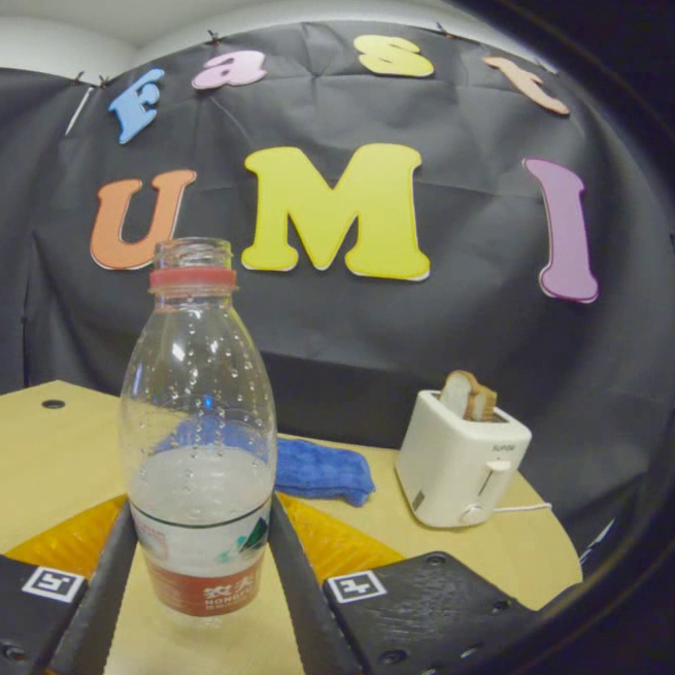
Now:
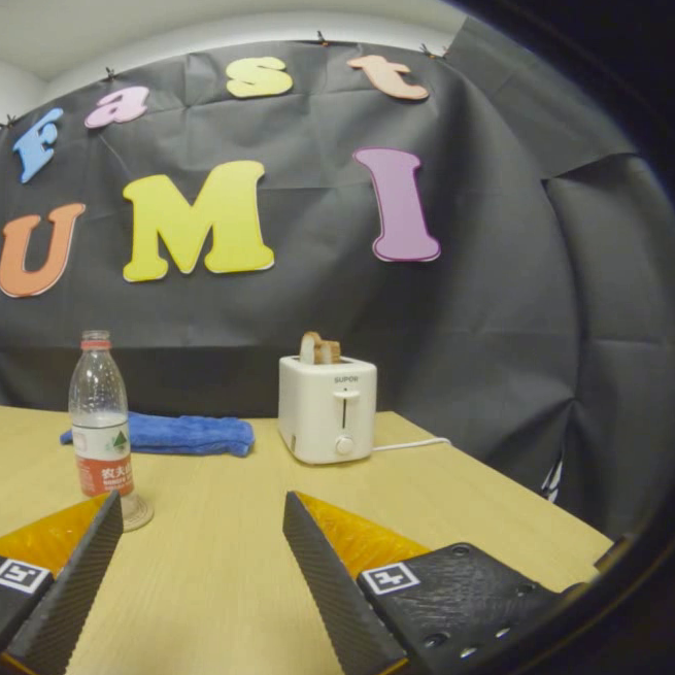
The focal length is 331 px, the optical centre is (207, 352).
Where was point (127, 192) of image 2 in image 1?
[250, 162]
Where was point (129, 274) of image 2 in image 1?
[249, 260]
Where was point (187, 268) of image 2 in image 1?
[322, 263]
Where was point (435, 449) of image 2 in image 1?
[538, 515]
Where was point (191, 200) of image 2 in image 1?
[331, 181]
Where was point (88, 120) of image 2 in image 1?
[195, 81]
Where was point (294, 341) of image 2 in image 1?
[437, 374]
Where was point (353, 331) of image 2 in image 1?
[500, 370]
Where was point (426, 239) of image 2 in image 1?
[588, 277]
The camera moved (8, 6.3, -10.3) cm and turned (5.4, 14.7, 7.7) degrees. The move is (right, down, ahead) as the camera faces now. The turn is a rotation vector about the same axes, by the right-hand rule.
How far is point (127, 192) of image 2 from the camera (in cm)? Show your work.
In image 1: (250, 162)
Lens distortion: too large to triangulate
Estimated depth ≈ 72.6 cm
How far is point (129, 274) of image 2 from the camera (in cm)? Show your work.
In image 1: (249, 260)
Lens distortion: too large to triangulate
Estimated depth ≈ 71.1 cm
